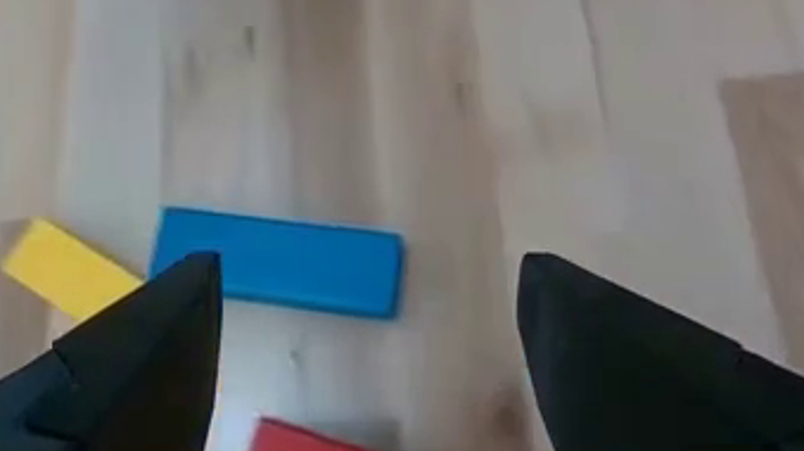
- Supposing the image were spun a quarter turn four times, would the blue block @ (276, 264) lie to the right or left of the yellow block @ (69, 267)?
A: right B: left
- A: right
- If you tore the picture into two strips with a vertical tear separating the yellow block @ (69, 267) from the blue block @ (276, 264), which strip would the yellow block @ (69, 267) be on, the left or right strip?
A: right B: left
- B: left
